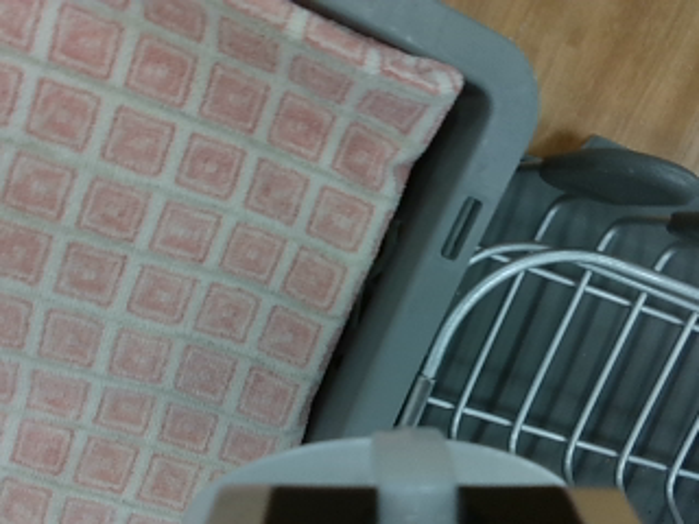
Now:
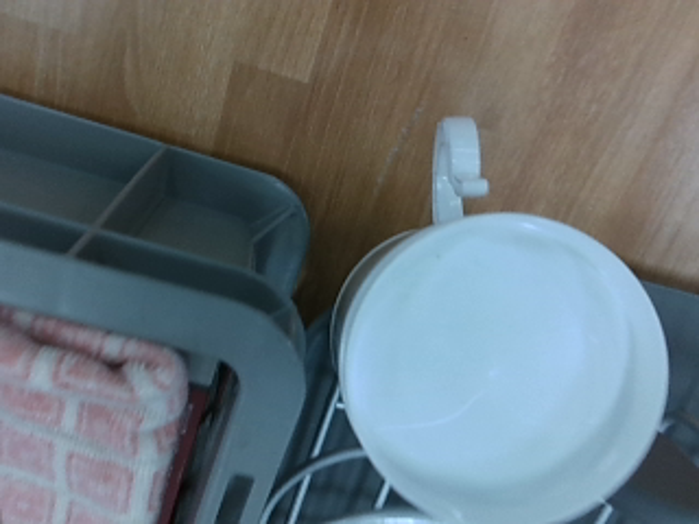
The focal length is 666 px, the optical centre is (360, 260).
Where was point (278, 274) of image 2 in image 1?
hidden
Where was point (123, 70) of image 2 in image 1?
out of view
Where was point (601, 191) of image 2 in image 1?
[651, 108]
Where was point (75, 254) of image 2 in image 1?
out of view
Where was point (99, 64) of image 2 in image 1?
out of view
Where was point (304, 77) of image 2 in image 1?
out of view
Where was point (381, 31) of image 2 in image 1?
out of view
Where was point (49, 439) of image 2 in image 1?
[306, 175]
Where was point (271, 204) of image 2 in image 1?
hidden
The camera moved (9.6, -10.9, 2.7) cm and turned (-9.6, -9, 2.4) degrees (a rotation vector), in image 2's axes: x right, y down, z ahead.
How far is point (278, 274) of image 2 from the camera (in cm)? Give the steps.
In image 1: hidden, so can't triangulate
Depth by eye ~ 25.9 cm
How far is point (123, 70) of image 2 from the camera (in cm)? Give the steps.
In image 1: out of view, so can't triangulate
Depth by eye ~ 23.8 cm
